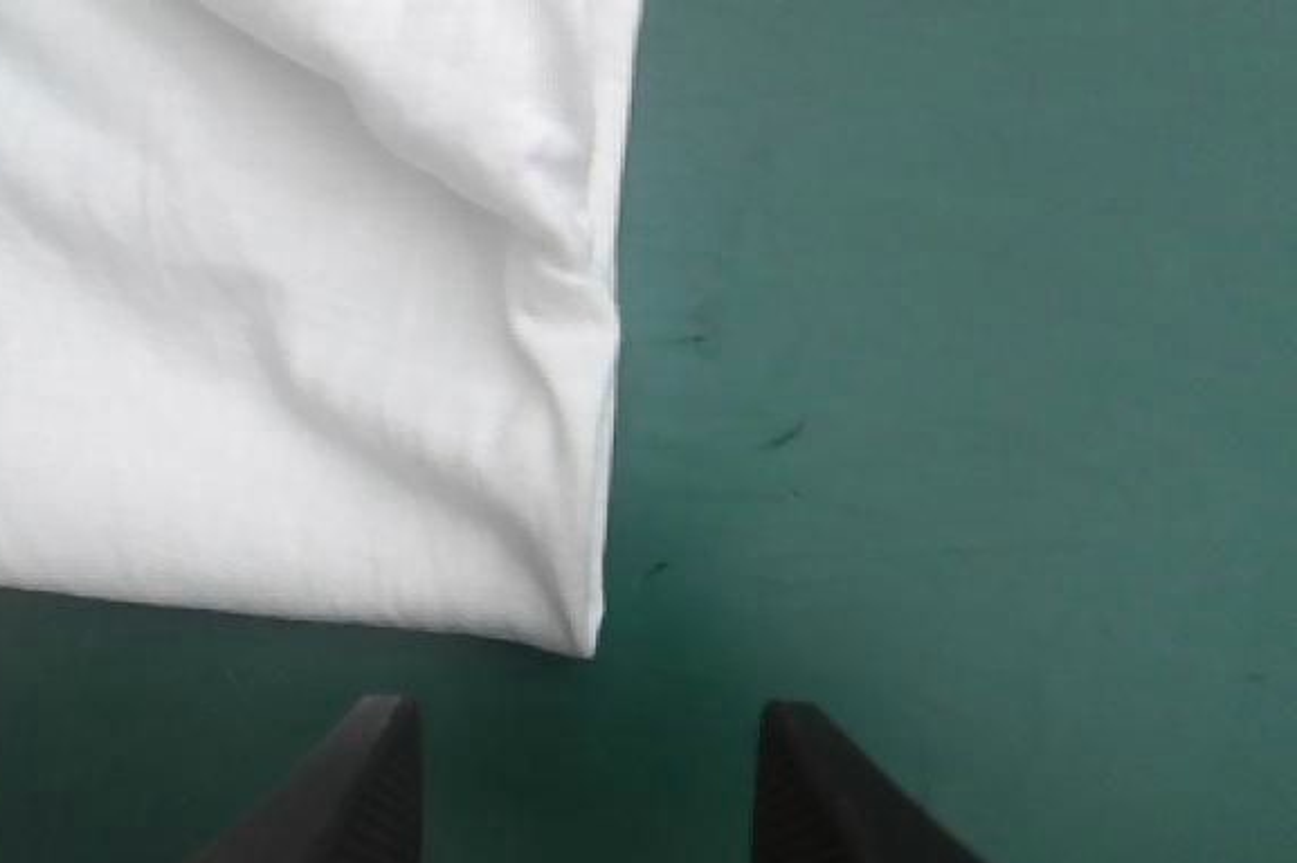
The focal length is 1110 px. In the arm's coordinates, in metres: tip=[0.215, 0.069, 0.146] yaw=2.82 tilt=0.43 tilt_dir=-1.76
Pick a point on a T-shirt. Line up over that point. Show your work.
T-shirt: pixel (567, 603)
Going straight down, the gripper lands at: (603, 699)
Gap right in the picture ≈ -0.007 m
Gap up in the picture ≈ 0.017 m
Picture right, in the arm's axes = (cos(yaw), sin(yaw)) = (cos(2.82), sin(2.82)) = (-0.949, 0.316)
Picture up, in the arm's axes = (-sin(yaw), cos(yaw)) = (-0.316, -0.949)
Move = gap right × picture right + gap up × picture up = -0.007 × (-0.949, 0.316) + 0.017 × (-0.316, -0.949) = (0.001, -0.018) m
New position = tip + move = (0.215, 0.069) + (0.001, -0.018) = (0.216, 0.051) m
Length of the move = √(0.001² + (-0.018)²) = 0.018 m
Lined up before moving (within 0.02 m)? 0.018 < 0.02, so yes
